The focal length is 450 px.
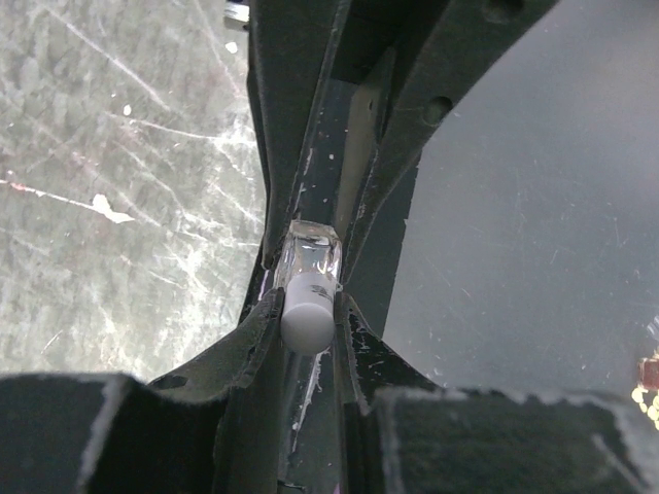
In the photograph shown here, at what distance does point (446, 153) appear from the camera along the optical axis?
444 mm

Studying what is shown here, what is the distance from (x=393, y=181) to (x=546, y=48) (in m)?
0.476

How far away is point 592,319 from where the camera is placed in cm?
48.1

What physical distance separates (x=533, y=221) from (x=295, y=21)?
435mm

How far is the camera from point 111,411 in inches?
1.32

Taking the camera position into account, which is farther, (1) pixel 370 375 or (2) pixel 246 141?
(2) pixel 246 141

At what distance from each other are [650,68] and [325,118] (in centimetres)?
44.9

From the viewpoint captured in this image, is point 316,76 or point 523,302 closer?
point 316,76

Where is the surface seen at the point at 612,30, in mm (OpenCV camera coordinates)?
(348, -267, 540)

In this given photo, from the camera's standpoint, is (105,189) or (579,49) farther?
(579,49)

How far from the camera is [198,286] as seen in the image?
36.2 cm

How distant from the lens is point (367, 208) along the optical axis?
144mm

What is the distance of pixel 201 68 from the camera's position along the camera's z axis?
15.04 inches

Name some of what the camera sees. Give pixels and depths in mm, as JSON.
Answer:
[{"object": "cap", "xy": [307, 321], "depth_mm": 119}]

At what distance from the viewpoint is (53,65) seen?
0.346 metres

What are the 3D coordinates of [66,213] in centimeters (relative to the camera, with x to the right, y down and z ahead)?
(-20.1, -2.6, 33.8)

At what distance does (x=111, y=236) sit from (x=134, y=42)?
0.162m

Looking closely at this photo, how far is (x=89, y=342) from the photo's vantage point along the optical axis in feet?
1.092
